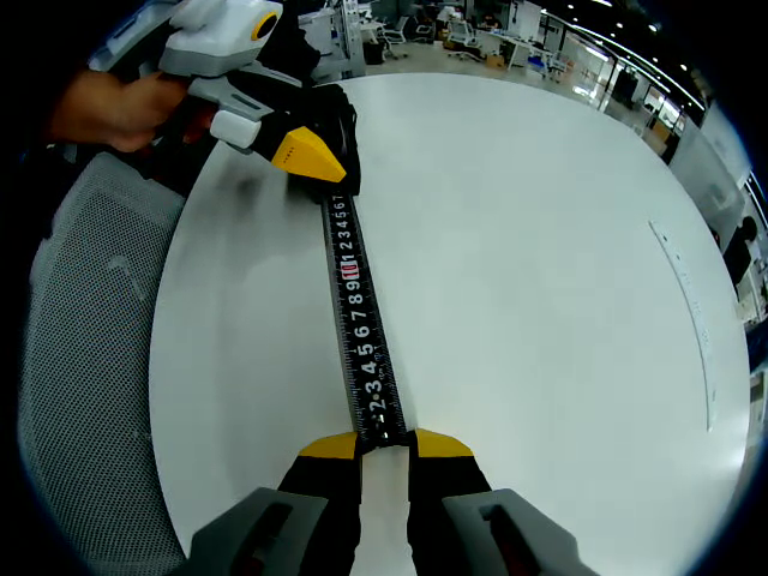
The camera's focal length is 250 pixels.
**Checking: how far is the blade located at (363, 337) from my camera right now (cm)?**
Approximately 12.3 centimeters

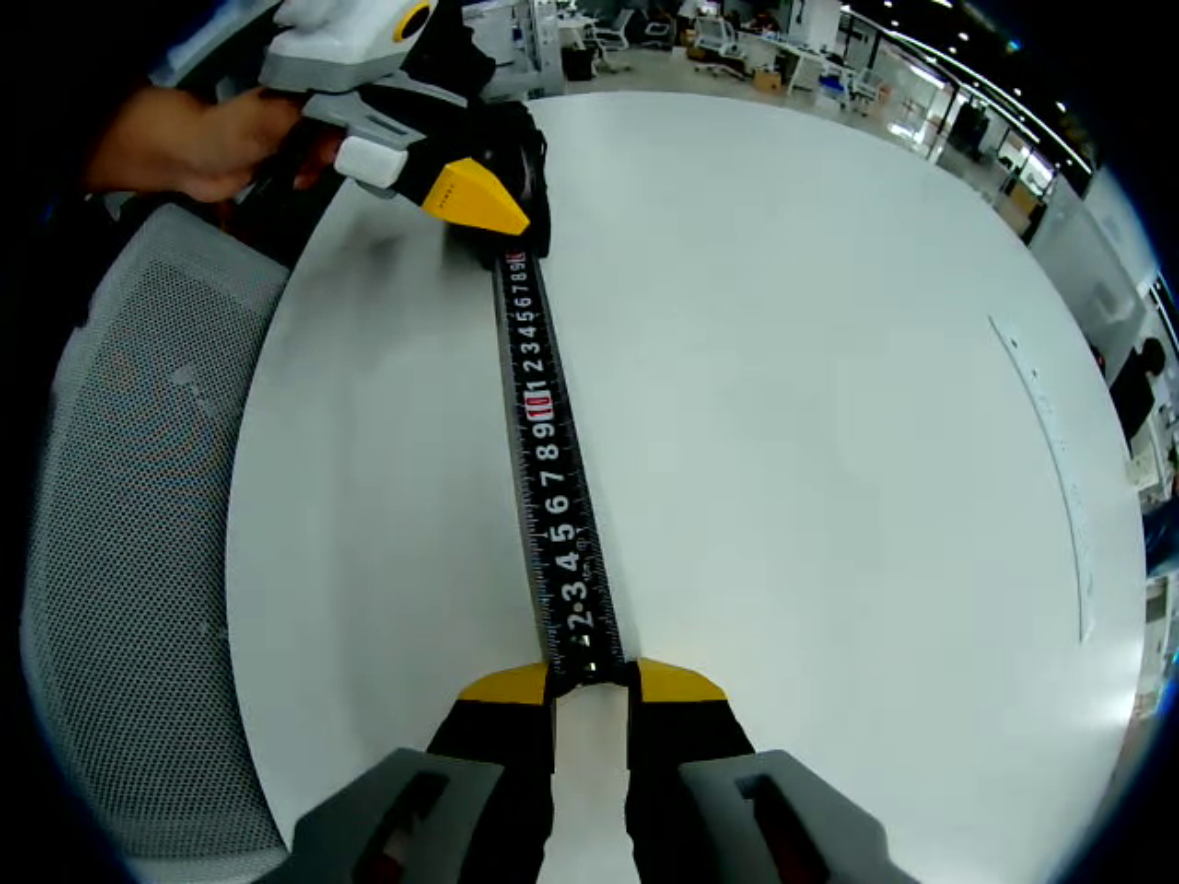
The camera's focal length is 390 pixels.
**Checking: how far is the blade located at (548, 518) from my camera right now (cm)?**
Approximately 12.0 centimeters

